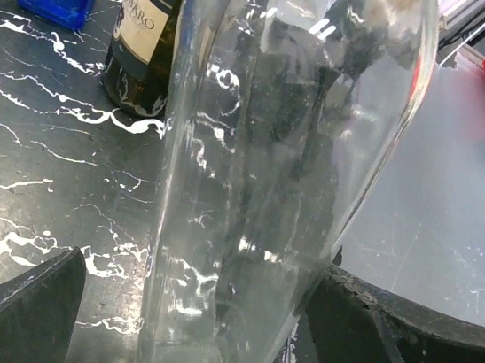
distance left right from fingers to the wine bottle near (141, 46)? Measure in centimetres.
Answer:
left: 3.8 cm
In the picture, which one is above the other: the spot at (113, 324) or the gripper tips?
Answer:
the gripper tips
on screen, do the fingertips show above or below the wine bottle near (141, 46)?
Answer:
below
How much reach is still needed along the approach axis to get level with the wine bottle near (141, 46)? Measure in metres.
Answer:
0.194 m
